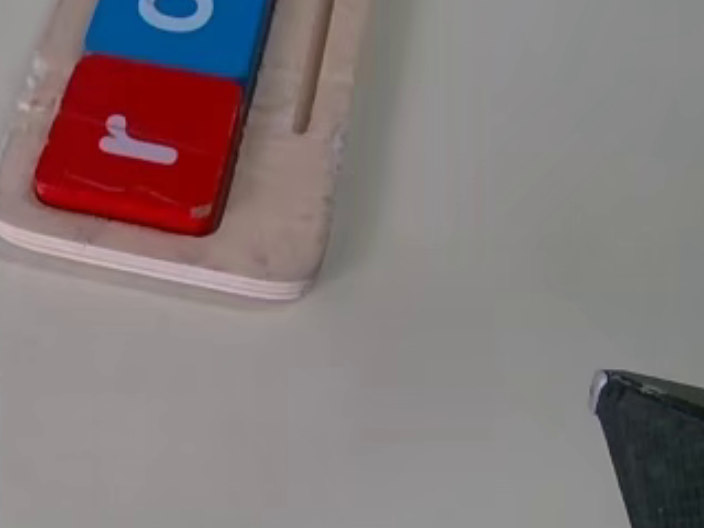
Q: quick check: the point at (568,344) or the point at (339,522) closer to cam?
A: the point at (339,522)
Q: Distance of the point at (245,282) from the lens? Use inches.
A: 5.7 inches
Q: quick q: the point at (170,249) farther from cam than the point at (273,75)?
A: nope
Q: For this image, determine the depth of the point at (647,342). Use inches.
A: 6.4 inches
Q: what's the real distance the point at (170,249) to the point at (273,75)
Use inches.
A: 1.7 inches
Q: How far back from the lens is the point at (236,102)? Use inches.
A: 6.1 inches
